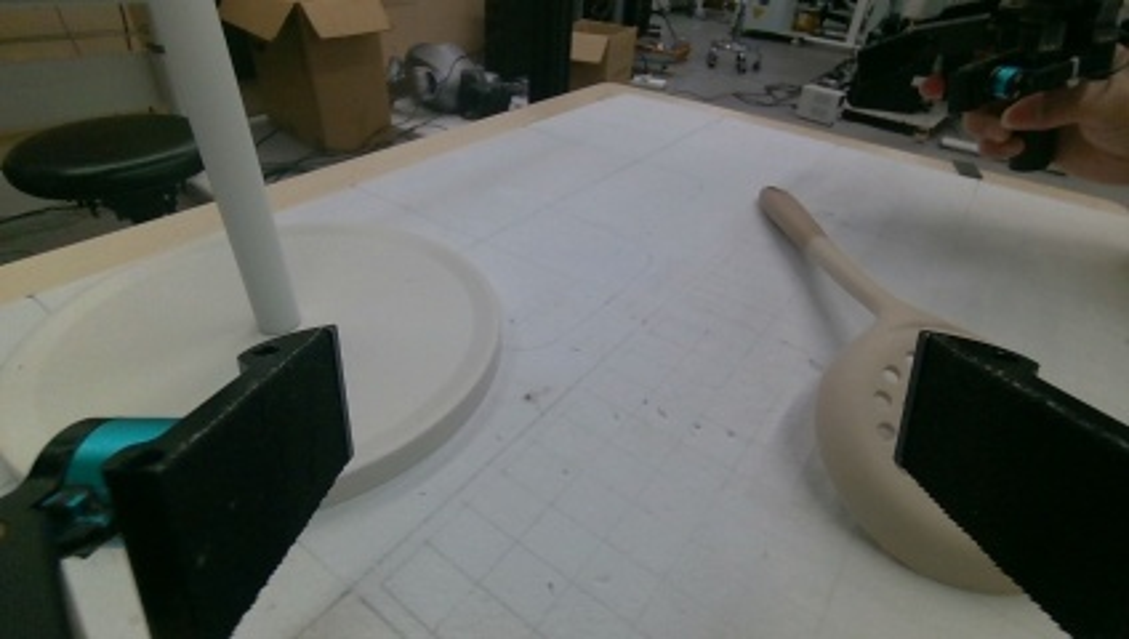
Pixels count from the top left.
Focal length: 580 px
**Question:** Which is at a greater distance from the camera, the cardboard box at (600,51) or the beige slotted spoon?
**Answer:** the cardboard box

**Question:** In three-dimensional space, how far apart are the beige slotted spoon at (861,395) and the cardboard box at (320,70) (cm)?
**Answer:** approx. 217.4 centimetres

